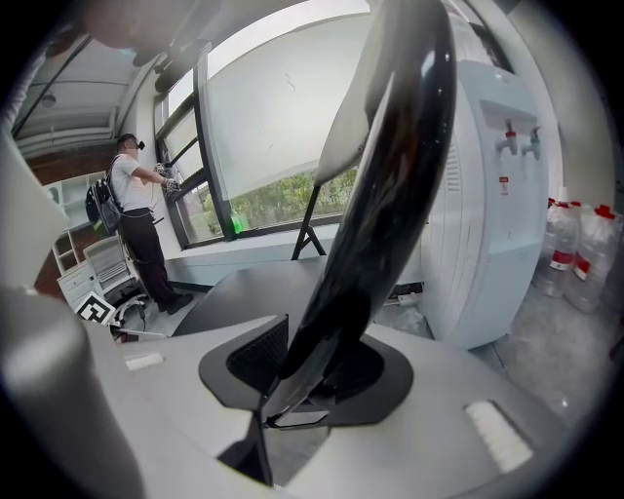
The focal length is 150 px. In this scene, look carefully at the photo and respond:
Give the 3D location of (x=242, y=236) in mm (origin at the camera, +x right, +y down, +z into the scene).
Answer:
(-554, -77, 1149)

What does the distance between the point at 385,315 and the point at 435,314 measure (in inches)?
8.76

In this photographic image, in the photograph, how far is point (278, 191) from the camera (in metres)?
1.029

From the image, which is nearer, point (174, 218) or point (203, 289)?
point (203, 289)

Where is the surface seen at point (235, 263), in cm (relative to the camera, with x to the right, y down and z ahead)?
(-48.0, 11.6, 89.2)

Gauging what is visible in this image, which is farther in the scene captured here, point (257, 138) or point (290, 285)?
point (257, 138)

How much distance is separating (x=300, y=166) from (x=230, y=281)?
821mm

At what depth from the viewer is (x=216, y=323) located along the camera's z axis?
0.236 meters

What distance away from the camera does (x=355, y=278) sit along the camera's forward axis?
5.7 cm

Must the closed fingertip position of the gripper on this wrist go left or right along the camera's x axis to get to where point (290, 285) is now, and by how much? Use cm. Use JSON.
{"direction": "left", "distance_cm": 3.8}

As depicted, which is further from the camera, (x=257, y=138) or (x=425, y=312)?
(x=257, y=138)

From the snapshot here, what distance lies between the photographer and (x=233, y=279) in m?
0.414

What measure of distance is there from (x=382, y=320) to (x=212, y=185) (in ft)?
4.717

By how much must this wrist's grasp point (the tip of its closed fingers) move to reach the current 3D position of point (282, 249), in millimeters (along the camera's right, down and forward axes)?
(-135, -36, 645)

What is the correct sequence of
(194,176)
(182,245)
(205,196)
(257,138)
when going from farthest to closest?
1. (182,245)
2. (205,196)
3. (194,176)
4. (257,138)

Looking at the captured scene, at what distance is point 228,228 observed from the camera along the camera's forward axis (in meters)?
1.121

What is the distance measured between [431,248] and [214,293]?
0.711 metres

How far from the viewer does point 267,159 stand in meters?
0.934

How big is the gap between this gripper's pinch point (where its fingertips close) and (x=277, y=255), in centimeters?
69.0

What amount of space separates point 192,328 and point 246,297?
0.131 m

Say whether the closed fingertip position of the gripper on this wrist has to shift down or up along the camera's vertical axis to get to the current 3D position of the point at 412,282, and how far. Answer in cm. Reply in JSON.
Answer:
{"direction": "down", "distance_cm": 12.2}

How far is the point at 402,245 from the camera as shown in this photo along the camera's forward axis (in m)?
0.052

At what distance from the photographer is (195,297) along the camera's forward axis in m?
1.097

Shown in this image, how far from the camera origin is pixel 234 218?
114.5 cm

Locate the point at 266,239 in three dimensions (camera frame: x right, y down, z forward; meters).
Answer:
(-0.281, -0.042, 0.938)

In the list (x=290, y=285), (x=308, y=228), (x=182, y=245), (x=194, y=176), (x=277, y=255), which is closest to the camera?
(x=290, y=285)

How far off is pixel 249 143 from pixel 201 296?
1.327m
